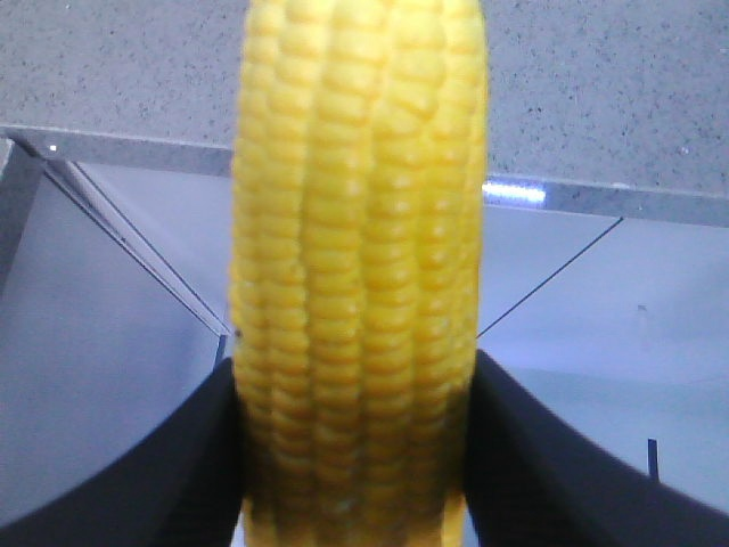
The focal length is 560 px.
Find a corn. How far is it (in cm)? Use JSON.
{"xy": [358, 164], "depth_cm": 8.2}
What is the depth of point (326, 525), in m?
0.092
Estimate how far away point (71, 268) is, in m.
0.477
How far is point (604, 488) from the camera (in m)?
0.069
